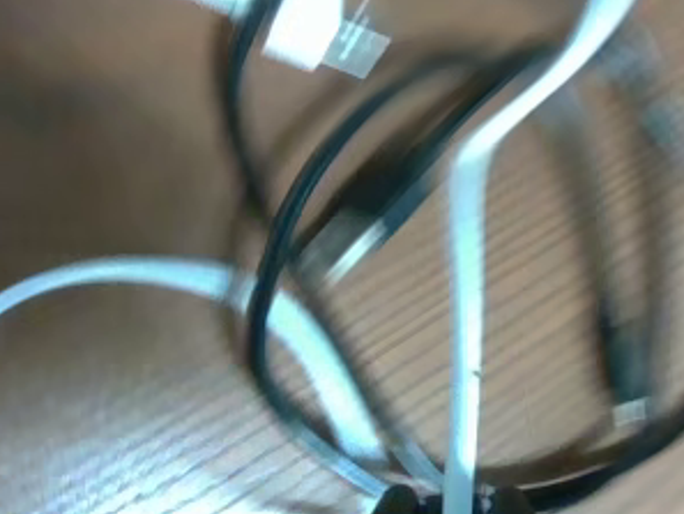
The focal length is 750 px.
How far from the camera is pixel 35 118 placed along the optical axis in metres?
0.161

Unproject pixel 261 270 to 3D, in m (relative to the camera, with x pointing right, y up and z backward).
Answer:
(-0.017, -0.003, -0.175)

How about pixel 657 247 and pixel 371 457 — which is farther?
pixel 657 247

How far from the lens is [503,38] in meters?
0.202

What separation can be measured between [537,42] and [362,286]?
0.087 metres

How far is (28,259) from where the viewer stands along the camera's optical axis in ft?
0.521

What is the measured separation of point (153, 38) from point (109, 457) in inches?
3.51

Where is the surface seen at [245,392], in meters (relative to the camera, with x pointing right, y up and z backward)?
(-0.021, -0.030, -0.172)

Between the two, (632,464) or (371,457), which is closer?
(371,457)

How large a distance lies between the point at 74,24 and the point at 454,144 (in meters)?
0.091

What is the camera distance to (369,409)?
0.182 m

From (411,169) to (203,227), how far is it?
0.053 metres

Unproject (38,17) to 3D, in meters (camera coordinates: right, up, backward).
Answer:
(-0.061, 0.049, -0.162)

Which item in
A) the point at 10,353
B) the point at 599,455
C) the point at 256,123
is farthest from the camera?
the point at 599,455

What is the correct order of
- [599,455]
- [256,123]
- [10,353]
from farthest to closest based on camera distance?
[599,455] > [256,123] > [10,353]

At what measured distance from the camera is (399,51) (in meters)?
0.191

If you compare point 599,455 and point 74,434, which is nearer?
point 74,434

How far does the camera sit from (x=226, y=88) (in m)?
0.175

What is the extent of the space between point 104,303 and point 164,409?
26 millimetres

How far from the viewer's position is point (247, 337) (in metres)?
0.173

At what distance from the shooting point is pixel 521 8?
205mm

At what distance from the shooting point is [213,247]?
0.171 meters

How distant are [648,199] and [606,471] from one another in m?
0.082
